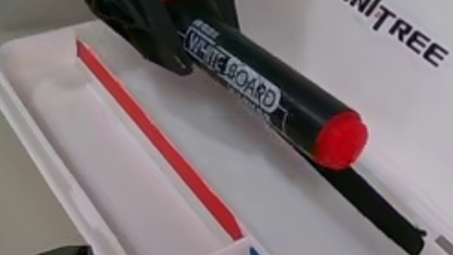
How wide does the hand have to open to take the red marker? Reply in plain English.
Width-wise, the red marker comes in at 1.6 cm.
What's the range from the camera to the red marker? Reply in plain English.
The camera sees the red marker at a depth of 20.2 cm.
